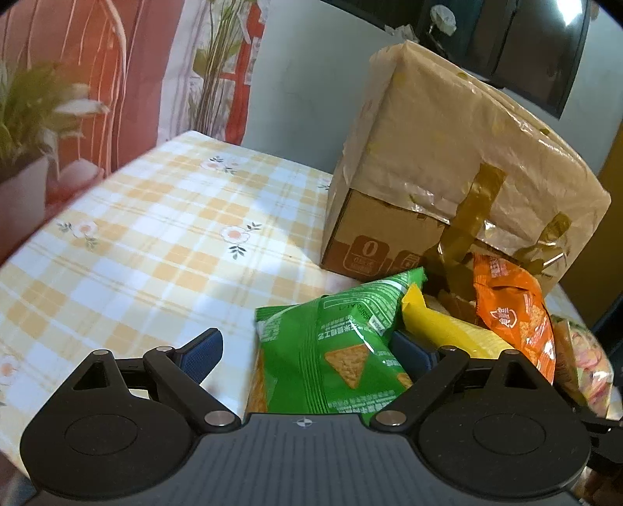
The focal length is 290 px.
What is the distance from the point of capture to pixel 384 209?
229 millimetres

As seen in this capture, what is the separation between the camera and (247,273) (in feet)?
0.95

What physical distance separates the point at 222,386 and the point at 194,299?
85mm

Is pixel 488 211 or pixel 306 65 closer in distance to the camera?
pixel 488 211

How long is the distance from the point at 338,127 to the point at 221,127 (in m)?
0.70

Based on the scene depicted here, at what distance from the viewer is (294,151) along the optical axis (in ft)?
4.04

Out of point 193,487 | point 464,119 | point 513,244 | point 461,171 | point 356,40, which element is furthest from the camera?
point 356,40

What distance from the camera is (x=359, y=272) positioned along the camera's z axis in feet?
0.88

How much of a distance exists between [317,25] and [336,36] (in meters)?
0.10

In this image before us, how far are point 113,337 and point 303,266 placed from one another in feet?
0.70

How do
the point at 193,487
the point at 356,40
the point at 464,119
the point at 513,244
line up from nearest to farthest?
the point at 193,487 → the point at 464,119 → the point at 513,244 → the point at 356,40

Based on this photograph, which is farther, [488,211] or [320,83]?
[320,83]

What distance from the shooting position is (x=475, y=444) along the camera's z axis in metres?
0.04

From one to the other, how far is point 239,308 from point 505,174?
256 mm

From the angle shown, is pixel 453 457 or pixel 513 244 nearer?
pixel 453 457

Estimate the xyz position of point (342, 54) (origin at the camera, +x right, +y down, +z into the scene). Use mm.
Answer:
(159, -882, 987)

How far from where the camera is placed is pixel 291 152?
4.039 feet

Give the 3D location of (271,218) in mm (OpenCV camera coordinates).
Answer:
(-45, -61, 390)

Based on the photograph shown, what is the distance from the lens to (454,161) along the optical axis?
0.637 ft

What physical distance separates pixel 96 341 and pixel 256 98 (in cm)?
111.9

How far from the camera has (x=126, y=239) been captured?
260 millimetres

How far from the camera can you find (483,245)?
0.751 ft

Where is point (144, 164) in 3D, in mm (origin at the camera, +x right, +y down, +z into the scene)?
(-260, -161, 401)
